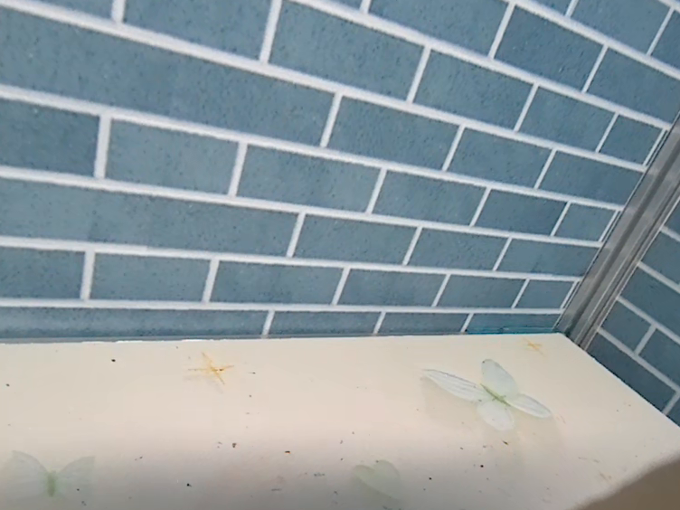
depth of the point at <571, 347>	68.4 cm
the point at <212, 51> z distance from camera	40.0 cm
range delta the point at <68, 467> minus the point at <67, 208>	-9.5 cm
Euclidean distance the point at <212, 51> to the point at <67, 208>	12.6 cm
